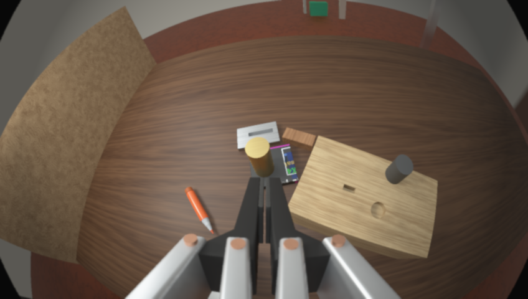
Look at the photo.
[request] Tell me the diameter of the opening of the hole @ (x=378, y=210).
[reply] 2.0 cm.
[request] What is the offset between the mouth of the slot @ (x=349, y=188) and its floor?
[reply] 1.0 cm.
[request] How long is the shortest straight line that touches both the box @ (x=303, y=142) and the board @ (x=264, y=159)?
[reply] 0.6 cm.
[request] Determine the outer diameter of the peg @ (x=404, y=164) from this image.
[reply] 2.5 cm.
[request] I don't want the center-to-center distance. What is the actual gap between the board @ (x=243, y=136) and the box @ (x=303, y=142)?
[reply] 0.4 cm.
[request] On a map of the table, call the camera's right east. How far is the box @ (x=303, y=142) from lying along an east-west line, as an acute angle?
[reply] 25 degrees.
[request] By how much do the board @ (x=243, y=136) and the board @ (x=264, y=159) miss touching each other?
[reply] 1.2 cm.
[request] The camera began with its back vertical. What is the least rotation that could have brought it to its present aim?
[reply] 57 degrees.
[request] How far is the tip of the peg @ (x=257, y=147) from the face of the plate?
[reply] 6.3 cm.
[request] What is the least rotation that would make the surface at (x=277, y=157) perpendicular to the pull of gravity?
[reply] 0 degrees.
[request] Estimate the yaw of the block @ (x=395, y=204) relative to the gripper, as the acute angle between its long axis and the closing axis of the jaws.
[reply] 27 degrees.
